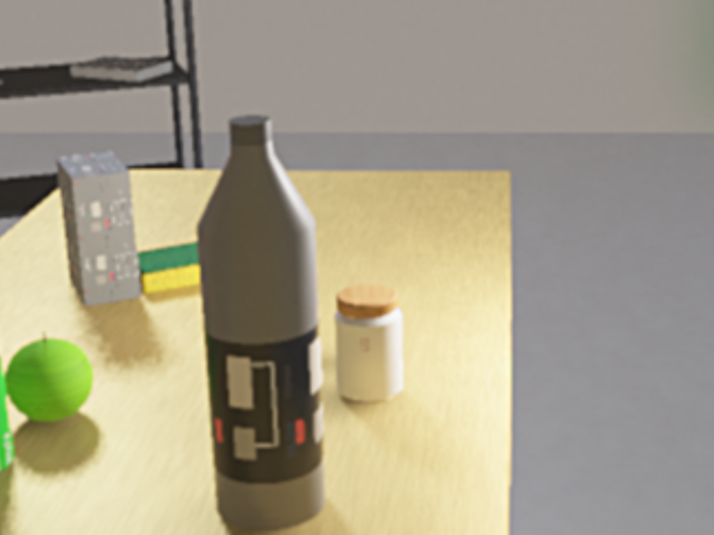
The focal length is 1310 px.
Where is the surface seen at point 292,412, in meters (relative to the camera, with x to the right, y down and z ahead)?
(-0.048, 0.108, 0.977)

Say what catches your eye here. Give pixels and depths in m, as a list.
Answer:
- box [98,228]: 1.446 m
- bottle [261,339]: 0.950 m

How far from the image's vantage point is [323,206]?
1.806 meters

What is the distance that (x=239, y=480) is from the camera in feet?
3.259

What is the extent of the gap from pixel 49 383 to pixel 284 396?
0.937 feet

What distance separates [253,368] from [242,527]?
0.445 feet

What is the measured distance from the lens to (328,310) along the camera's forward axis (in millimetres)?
1434

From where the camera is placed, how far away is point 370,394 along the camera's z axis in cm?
119.9

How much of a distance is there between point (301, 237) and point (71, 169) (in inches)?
23.18

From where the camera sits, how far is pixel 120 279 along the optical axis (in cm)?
147.3

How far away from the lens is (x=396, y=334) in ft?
3.920

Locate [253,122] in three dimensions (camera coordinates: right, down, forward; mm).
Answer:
(-74, -103, 931)

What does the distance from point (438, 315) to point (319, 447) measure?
1.401 feet

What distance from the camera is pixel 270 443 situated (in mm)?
978

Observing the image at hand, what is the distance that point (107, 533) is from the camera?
39.64 inches
